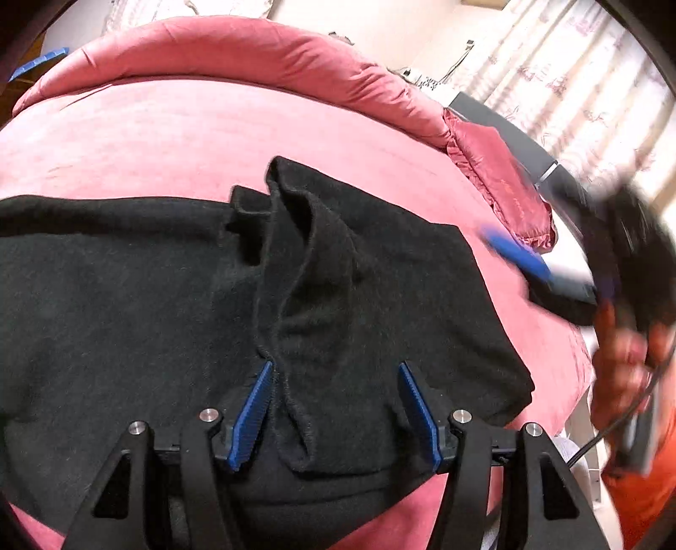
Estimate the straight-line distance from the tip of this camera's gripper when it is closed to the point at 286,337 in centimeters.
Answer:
3.3

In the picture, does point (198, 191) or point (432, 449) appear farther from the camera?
point (198, 191)

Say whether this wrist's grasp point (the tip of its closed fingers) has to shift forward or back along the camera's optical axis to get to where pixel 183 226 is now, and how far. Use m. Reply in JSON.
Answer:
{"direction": "forward", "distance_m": 0.035}

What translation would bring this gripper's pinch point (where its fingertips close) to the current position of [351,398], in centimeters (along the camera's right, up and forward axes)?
(1.0, -2.8, 1.8)

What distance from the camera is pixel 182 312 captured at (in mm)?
141

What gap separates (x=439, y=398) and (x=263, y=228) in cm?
15.0

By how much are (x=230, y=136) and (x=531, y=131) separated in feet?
5.787

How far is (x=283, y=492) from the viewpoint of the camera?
104mm

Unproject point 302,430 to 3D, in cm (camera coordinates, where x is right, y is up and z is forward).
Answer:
(-1.6, -6.9, 12.0)

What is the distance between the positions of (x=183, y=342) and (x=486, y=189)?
3.836 ft

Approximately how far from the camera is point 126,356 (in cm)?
11.3

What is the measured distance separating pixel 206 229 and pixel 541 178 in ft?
5.578

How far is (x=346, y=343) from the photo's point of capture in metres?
0.167

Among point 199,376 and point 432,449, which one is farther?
point 199,376

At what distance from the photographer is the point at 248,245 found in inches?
6.85

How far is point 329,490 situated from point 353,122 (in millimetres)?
740

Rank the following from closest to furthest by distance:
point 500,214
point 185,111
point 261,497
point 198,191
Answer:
point 261,497, point 198,191, point 185,111, point 500,214

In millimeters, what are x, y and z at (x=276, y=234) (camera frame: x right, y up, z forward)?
(-38, 39, 164)

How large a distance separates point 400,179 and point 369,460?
1.668ft

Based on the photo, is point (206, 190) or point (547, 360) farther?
point (547, 360)

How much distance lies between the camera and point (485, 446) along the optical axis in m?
0.058

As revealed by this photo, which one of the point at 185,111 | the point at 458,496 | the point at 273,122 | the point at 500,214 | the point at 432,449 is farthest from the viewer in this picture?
the point at 500,214

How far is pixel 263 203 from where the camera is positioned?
186 millimetres

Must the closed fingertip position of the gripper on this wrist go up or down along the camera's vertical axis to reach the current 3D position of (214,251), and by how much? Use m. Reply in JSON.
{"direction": "up", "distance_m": 0.065}

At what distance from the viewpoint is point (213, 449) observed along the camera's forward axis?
2.44 inches

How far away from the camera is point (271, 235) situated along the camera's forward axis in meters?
0.162

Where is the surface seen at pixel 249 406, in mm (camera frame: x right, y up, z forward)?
(-31, -41, 85)
